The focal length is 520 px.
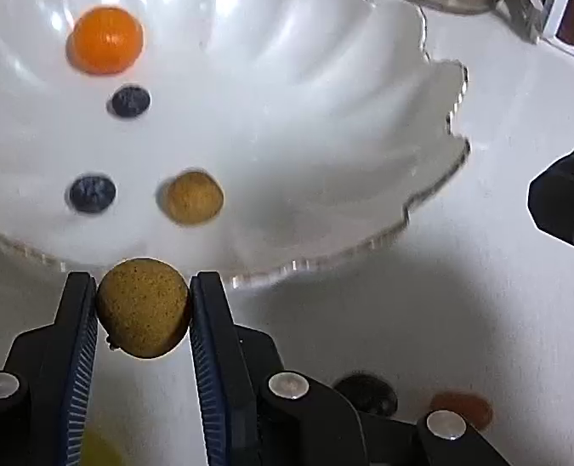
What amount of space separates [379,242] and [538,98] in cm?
28.9

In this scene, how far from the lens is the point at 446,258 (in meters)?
0.27

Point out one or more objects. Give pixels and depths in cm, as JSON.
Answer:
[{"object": "tan fruit", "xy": [190, 196], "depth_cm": 23.2}, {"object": "white scalloped bowl", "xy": [319, 53], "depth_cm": 32.5}, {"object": "small tan-yellow rough-skinned fruit", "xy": [141, 309], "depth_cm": 10.8}, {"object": "orange fruit", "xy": [107, 39], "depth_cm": 28.1}]

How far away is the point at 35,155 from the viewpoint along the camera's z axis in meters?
0.25

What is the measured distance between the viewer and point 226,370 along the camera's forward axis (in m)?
0.09

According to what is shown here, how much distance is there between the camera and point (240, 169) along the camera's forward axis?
274 mm

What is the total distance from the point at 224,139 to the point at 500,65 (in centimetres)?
25.9

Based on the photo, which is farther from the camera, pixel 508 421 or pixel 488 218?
pixel 488 218

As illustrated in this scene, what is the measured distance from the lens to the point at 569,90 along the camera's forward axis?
0.40 m

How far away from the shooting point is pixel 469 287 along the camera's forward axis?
26.0 cm

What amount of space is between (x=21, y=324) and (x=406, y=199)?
172 millimetres

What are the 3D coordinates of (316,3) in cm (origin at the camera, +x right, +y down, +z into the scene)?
(2.5, -14.9, 32.4)

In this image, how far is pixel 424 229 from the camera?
27.9 cm

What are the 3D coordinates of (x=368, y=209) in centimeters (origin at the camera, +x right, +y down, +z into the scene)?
(3.6, -0.9, 23.0)

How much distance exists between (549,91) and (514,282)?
0.683 ft

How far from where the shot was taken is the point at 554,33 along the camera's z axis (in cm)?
40.8

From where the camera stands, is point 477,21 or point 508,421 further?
point 477,21

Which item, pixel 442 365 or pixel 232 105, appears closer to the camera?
pixel 442 365
